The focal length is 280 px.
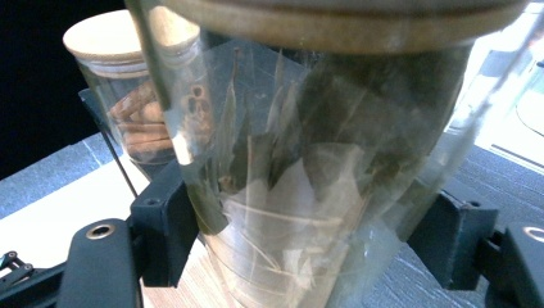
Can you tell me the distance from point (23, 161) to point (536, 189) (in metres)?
1.436

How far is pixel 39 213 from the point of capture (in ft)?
1.374

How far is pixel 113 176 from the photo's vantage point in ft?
1.552

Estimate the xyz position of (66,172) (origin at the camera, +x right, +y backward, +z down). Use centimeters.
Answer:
(-88.5, -119.3, 8.2)

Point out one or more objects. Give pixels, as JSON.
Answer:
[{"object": "glass jar", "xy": [314, 159]}]

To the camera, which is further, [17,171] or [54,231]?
[17,171]

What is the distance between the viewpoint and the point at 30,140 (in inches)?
40.96

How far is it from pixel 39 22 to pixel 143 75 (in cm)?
104.9

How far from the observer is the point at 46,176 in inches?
46.22

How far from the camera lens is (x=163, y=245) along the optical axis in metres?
0.069

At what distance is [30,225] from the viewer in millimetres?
406

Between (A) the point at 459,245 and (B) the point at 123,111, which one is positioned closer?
(A) the point at 459,245

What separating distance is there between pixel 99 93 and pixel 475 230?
189 mm

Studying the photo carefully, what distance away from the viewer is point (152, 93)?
163 mm

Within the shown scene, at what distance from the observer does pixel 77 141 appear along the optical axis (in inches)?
46.31

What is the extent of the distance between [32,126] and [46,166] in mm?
265

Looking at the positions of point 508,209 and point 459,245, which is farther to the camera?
point 508,209

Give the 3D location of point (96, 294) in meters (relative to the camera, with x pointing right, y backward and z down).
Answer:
(-0.030, -0.048, 0.024)
